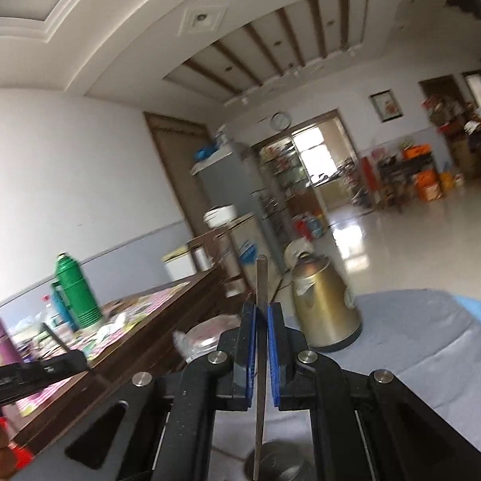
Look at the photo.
Operator: Not the length, the width: how wide is the brass-coloured kettle at pixel (x=331, y=321)?
[A] 5.1 inches
[B] 2.1 inches
[C] 8.0 inches
[D] 3.3 inches
Robot: A
